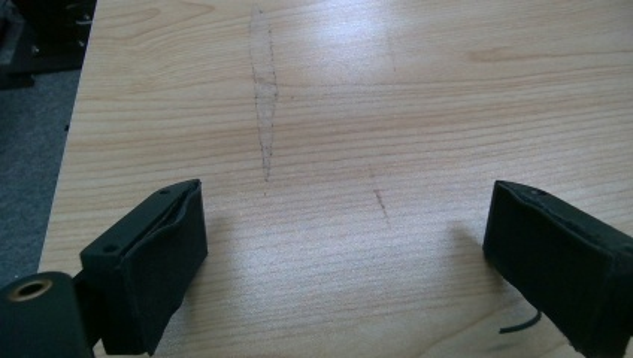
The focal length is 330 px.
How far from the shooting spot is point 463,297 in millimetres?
97

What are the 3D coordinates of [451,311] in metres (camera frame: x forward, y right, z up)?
(0.095, 0.040, -0.039)

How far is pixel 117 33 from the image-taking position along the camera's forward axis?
0.152 metres

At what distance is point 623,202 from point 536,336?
58 mm

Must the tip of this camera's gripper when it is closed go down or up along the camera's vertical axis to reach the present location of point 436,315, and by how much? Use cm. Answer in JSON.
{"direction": "down", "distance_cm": 3.3}

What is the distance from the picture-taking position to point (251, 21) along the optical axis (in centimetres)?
15.3

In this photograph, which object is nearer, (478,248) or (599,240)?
(599,240)

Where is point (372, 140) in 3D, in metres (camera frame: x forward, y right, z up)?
(0.122, 0.021, 0.014)

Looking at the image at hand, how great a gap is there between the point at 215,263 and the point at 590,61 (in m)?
0.173

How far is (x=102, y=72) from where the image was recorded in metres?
0.141

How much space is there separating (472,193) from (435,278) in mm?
34

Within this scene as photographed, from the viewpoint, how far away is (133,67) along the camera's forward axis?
0.463 feet

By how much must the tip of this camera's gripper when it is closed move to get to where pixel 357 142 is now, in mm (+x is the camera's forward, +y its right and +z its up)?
(8, 6, 21)

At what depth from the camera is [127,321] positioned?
0.061 meters

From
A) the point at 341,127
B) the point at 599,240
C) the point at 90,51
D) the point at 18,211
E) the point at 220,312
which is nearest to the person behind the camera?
the point at 599,240

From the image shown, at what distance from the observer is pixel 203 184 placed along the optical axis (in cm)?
11.5

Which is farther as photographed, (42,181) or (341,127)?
(42,181)

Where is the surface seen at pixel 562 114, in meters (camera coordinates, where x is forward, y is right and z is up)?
(0.126, 0.097, 0.026)

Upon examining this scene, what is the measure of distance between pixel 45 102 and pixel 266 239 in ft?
3.746

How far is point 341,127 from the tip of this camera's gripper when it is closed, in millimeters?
30

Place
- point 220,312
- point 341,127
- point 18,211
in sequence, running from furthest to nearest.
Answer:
point 18,211 → point 341,127 → point 220,312

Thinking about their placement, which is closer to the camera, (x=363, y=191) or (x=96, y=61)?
(x=363, y=191)

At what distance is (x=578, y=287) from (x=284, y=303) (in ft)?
0.235

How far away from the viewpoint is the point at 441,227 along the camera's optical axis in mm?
107

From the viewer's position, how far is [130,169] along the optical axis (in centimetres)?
11.8

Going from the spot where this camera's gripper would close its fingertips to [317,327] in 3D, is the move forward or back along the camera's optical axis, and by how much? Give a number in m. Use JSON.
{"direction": "back", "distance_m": 0.019}
